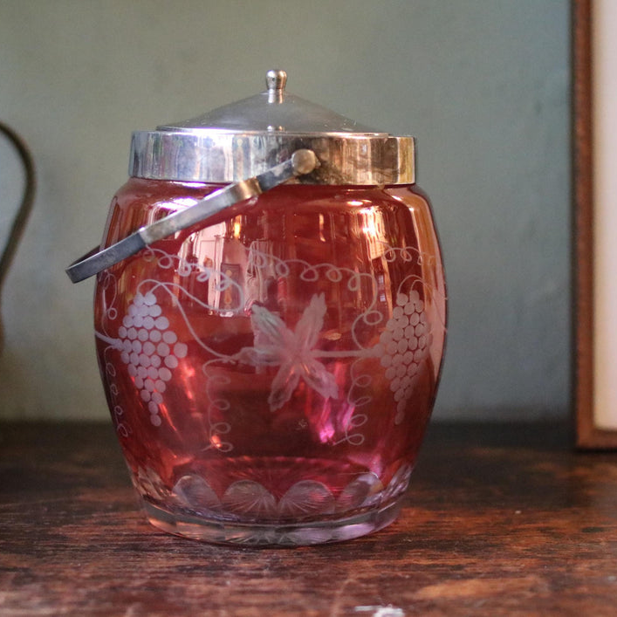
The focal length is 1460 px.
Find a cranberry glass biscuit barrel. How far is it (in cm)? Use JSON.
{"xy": [269, 323], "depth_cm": 55.3}
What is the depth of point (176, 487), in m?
0.59
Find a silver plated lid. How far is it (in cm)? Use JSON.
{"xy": [270, 142], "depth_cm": 55.4}
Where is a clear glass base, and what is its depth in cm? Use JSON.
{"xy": [270, 529], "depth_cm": 57.7}
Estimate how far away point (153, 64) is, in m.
0.76
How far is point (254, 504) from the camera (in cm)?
57.5
